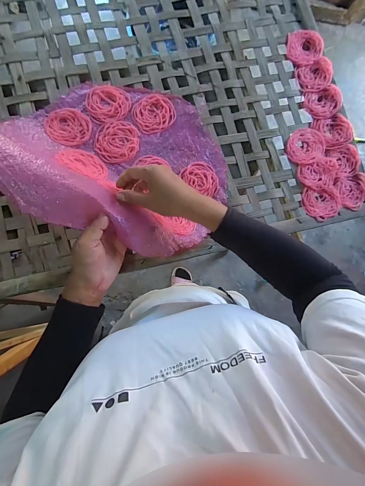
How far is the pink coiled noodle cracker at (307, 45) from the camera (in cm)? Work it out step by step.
Endpoints: (286, 47), (324, 47)
True size ~ 7.7 cm
Size in the image = 324 - 286 = 38 px
Focal length ~ 250 px
Distance from the camera = focal length * true size / size in the image = 250 * 7.7 / 38 = 50.7 cm
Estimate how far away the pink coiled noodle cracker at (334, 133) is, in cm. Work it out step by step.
Endpoints: (310, 128), (347, 119)
True size ~ 7.5 cm
Size in the image = sqrt((347 - 310)**2 + (128 - 119)**2) = 38 px
Distance from the camera = focal length * true size / size in the image = 250 * 7.5 / 38 = 49.3 cm
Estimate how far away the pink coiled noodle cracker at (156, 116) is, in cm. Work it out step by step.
Endpoints: (135, 123), (172, 102)
True size ~ 7.9 cm
Size in the image = sqrt((172 - 135)**2 + (123 - 102)**2) = 43 px
Distance from the camera = focal length * true size / size in the image = 250 * 7.9 / 43 = 45.9 cm
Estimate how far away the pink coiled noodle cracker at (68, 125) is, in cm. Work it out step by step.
Endpoints: (43, 127), (92, 127)
True size ~ 8.7 cm
Size in the image = 92 - 43 = 49 px
Distance from the camera = focal length * true size / size in the image = 250 * 8.7 / 49 = 44.4 cm
